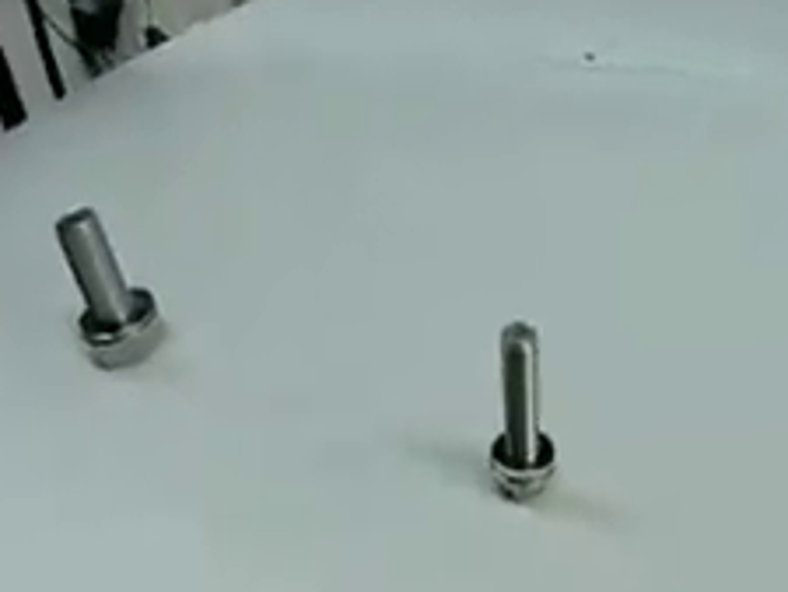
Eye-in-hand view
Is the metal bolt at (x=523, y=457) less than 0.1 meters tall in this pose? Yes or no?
yes

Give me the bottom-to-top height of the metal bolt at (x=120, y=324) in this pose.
approximately 0.065 meters

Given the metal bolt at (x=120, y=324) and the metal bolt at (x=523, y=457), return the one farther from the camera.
the metal bolt at (x=120, y=324)

